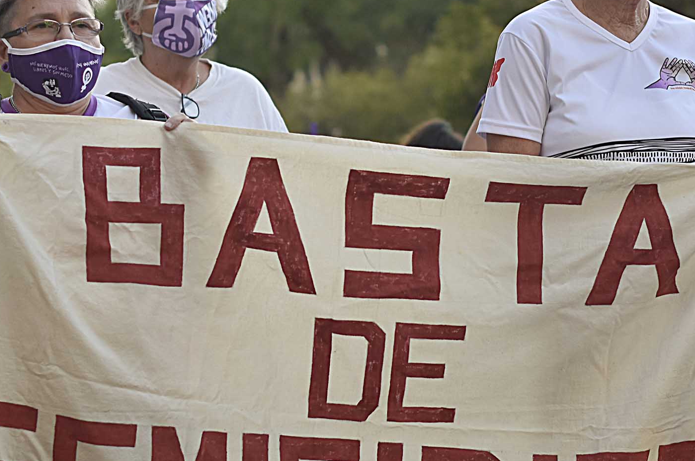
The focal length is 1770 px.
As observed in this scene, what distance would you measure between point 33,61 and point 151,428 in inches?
35.6

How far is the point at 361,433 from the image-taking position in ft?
13.0

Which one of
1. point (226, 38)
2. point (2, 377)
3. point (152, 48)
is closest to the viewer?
point (2, 377)

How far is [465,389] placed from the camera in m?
4.04

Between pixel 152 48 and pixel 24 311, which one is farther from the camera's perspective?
pixel 152 48

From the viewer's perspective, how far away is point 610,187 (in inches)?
163

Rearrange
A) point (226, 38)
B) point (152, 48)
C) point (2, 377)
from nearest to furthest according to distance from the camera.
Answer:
point (2, 377) → point (152, 48) → point (226, 38)

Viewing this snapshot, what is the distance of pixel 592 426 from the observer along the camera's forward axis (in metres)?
4.08

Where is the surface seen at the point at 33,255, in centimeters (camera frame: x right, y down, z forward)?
(-69, 6, 393)

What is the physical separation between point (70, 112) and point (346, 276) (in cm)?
78

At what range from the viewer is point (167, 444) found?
389 cm

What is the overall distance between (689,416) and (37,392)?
1.49m

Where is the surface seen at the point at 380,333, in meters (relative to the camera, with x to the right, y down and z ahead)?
(0.07, 0.23, 4.01)

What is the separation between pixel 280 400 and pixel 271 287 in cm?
26

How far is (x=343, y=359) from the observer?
399 cm

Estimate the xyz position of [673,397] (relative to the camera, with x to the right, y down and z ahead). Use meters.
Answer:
(0.76, 0.39, 4.11)

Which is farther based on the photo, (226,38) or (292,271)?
(226,38)

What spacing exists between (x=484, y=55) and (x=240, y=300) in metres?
22.7

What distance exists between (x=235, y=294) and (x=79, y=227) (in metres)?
0.38

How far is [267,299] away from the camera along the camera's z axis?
3988mm

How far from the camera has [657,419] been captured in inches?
162

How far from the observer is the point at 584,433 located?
408 cm

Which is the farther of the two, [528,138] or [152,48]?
[152,48]
